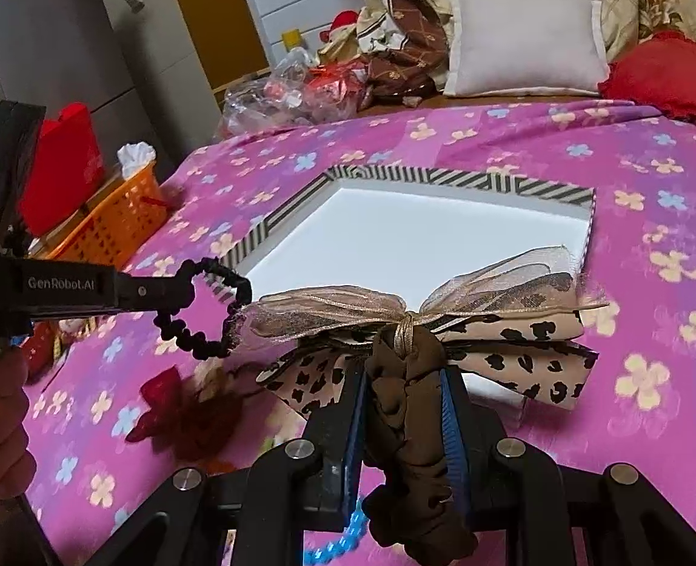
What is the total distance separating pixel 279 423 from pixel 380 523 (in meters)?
0.167

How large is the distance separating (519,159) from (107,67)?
59.68 inches

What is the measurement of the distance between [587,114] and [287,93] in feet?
2.661

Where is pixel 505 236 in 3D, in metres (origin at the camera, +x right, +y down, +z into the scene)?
(0.145, -0.044, 0.322)

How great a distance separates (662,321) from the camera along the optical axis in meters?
0.200

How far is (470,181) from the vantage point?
36.2cm

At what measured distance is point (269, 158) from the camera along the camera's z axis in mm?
731

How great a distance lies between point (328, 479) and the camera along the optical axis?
70mm

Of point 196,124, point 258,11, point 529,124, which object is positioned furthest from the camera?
point 196,124

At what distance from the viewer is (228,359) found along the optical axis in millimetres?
324

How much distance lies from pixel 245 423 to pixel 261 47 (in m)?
1.356

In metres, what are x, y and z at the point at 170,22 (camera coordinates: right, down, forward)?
(-0.816, -1.111, 1.204)

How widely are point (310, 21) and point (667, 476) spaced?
139.2 cm

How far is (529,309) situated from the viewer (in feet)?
0.398

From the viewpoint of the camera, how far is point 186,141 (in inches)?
64.58

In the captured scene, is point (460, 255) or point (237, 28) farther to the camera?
point (237, 28)

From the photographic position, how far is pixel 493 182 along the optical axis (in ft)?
1.128

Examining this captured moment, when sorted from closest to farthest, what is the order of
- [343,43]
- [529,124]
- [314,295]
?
[314,295] < [529,124] < [343,43]

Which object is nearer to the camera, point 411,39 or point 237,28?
point 411,39

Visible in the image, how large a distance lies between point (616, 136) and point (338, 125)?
550 millimetres

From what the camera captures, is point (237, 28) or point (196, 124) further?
point (196, 124)

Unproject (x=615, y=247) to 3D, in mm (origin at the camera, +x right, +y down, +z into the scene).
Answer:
(232, -31, 266)

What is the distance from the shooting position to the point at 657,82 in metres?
0.438
